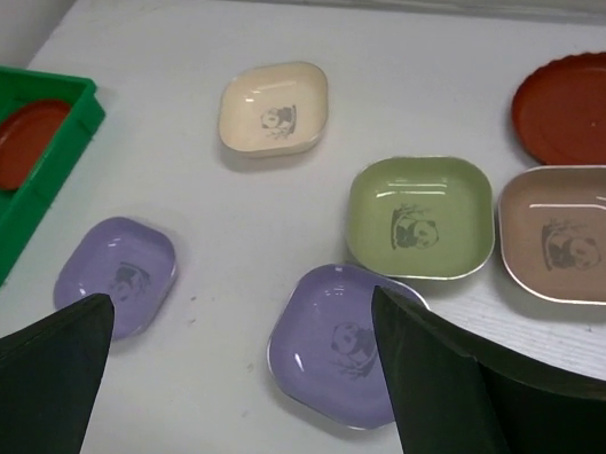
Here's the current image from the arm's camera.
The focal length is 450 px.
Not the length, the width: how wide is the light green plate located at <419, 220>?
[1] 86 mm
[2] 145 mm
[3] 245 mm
2
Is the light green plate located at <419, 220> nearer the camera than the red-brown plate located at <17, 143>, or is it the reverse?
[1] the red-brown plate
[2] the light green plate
2
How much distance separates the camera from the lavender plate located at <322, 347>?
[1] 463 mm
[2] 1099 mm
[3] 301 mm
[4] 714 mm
1
